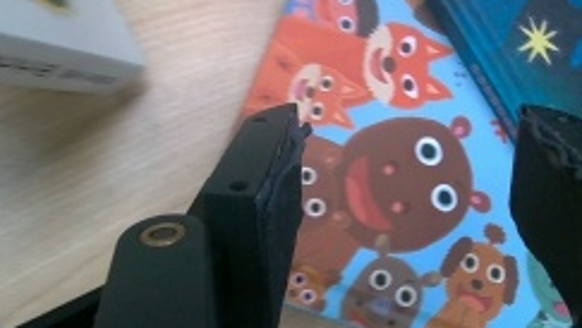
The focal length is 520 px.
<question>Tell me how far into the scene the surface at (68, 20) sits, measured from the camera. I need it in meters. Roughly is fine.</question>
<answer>0.13 meters</answer>
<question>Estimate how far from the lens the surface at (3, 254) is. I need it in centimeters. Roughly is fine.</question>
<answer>16 centimeters</answer>
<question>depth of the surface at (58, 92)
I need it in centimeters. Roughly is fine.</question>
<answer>17 centimeters</answer>
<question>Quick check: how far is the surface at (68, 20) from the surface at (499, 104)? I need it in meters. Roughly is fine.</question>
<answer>0.13 meters</answer>
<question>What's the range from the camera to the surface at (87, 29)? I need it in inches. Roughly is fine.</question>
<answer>5 inches</answer>
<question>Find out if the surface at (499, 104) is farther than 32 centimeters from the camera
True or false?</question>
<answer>false</answer>
